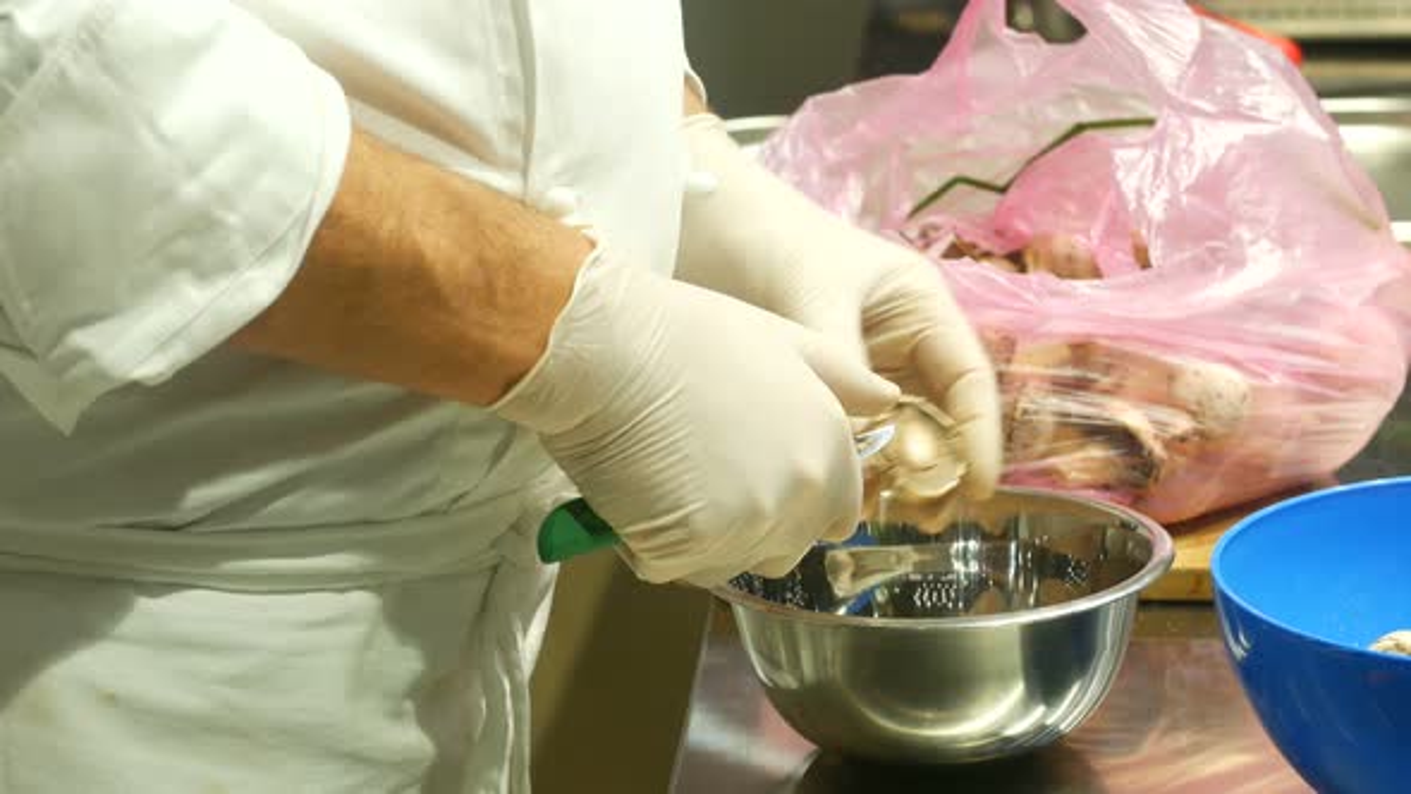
Question: How long is the stainless steel mixing bowl at x=960, y=632 in reality?
Options: 0.187 metres | 0.106 metres | 0.330 metres
Answer: 0.187 metres

Question: Can I get the width of the white latex glove at x=697, y=424?
Options: 0.117 metres | 0.059 metres
Answer: 0.117 metres

Question: depth of the mushroom at x=1060, y=257
Options: 4.084 metres | 6.605 metres | 2.525 metres | 1.561 metres
Answer: 1.561 metres

